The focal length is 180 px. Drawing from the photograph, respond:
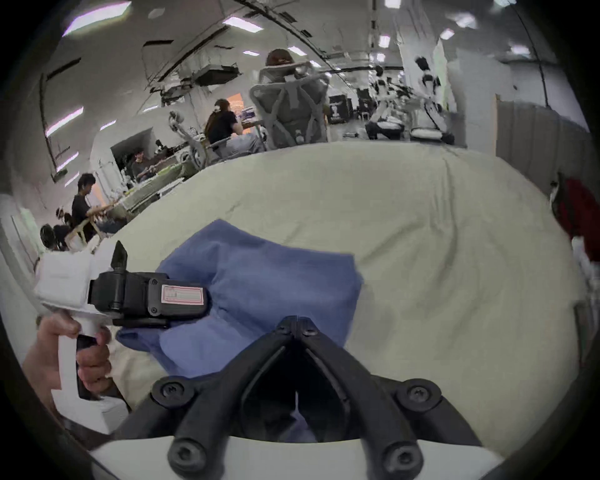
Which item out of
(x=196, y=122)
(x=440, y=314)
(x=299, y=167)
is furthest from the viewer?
(x=196, y=122)

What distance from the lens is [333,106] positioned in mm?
5482

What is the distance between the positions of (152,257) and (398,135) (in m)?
3.831

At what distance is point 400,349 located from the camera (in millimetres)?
126

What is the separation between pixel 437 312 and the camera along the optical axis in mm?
140

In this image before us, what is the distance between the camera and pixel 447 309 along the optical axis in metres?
0.137

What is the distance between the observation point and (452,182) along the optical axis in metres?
0.337

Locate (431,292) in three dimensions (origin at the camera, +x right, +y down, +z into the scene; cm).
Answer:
(14.8, 5.8, 15.9)

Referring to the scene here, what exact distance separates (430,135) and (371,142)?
2.082m

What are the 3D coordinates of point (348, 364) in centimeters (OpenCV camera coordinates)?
(2.0, 5.2, 6.1)

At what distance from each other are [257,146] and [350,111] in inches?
228.76

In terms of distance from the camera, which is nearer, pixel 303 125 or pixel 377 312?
pixel 377 312

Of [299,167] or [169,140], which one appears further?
[169,140]

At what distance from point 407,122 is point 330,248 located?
3.975m

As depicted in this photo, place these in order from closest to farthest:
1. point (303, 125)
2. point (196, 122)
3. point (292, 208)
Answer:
1. point (292, 208)
2. point (303, 125)
3. point (196, 122)

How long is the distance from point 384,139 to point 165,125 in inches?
289.74

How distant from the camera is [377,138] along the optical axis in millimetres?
2875

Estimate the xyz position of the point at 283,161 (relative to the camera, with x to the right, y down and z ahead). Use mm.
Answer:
(-69, -337, 710)

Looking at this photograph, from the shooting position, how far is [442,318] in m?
0.133

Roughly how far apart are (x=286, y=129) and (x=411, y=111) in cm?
308.3

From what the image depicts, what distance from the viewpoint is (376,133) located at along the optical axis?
2.814 metres

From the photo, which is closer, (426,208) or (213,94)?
(426,208)

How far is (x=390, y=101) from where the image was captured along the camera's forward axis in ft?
7.780
